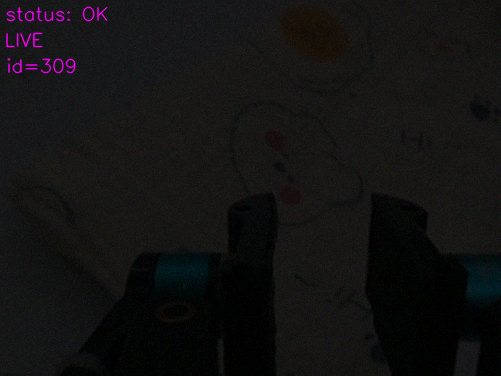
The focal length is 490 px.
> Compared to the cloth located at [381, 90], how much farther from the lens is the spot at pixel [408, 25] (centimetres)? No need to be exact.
The spot at pixel [408, 25] is 5 cm farther back.
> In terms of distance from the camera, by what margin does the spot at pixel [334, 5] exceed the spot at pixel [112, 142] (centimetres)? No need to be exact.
Roughly 9 cm.
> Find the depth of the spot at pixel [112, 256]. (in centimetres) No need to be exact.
About 16 cm from the camera.
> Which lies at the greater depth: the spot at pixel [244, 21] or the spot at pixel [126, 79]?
The spot at pixel [244, 21] sits farther back.
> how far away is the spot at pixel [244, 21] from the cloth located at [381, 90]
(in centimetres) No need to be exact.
My estimate is 8 cm.
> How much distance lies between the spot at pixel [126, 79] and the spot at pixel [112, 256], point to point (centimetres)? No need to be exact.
roughly 9 cm
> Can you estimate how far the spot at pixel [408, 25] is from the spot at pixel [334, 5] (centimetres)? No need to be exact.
Around 4 cm.
